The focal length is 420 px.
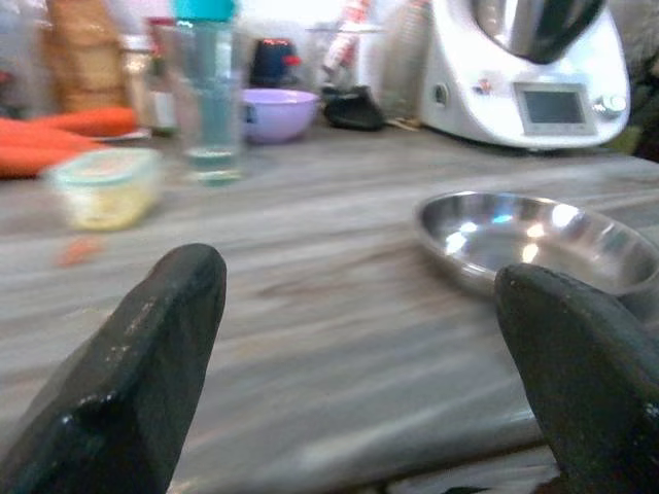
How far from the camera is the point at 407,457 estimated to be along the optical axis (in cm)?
17.0

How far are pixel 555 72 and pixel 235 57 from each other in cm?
47.9

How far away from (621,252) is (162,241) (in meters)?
0.326

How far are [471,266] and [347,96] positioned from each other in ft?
1.709

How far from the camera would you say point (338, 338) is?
22.3 cm

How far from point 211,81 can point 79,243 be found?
7.54 inches

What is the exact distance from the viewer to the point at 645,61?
0.785 m

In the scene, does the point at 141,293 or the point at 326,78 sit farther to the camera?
the point at 326,78

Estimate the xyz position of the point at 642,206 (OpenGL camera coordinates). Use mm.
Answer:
(315, 39, -421)

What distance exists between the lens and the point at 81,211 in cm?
31.5

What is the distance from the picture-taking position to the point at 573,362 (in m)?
0.072

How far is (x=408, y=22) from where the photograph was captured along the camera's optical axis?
74.4 centimetres

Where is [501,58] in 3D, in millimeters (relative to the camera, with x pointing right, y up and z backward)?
(245, 270, -600)

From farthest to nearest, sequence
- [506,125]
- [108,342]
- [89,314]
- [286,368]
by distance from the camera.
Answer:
[506,125], [89,314], [286,368], [108,342]

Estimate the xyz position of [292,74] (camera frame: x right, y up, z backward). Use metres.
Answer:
(-0.066, 0.280, -0.684)

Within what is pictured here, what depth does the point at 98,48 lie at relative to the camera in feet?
1.885

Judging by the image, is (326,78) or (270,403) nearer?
(270,403)

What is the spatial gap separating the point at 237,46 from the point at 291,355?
1.055 feet

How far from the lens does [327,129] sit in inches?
27.79

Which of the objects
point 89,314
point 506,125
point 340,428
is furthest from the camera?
point 506,125

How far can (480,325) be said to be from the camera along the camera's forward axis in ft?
0.776

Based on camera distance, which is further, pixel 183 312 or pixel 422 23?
pixel 422 23
